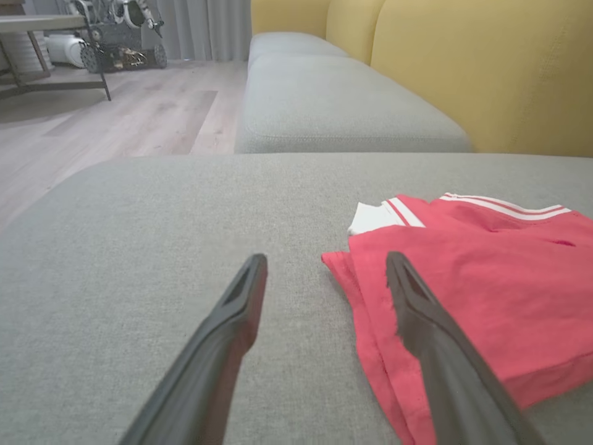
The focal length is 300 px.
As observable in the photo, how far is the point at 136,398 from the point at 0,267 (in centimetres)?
20.6

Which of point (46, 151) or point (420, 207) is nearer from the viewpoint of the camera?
point (420, 207)

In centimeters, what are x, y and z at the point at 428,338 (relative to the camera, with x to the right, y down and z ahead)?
(3.3, 2.9, 7.1)

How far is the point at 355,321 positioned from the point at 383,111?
651 millimetres

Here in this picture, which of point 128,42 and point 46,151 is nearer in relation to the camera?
point 46,151

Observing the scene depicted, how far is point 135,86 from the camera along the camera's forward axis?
93.89 inches

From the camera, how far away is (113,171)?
438mm

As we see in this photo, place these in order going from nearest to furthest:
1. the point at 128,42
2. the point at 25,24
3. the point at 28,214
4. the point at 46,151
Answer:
the point at 28,214
the point at 46,151
the point at 25,24
the point at 128,42

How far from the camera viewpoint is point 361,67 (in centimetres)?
127.3

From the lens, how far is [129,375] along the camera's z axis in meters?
0.19

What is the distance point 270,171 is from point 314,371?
0.28m

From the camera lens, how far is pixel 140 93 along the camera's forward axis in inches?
88.22

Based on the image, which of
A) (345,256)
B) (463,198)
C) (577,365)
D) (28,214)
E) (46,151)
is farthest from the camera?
(46,151)

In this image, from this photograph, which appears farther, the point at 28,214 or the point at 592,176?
the point at 592,176

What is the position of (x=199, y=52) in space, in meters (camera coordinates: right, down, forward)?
(-1.056, -1.873, 3.453)

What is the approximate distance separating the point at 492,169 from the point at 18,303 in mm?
559

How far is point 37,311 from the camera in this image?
234 millimetres

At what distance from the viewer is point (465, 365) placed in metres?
0.06

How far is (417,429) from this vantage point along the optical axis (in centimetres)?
15.4

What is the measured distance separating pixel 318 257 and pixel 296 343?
0.09m

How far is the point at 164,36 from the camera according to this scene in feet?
10.94

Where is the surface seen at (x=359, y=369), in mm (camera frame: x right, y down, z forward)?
(42, 98, 193)

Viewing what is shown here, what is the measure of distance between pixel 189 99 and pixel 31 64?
60.01 inches
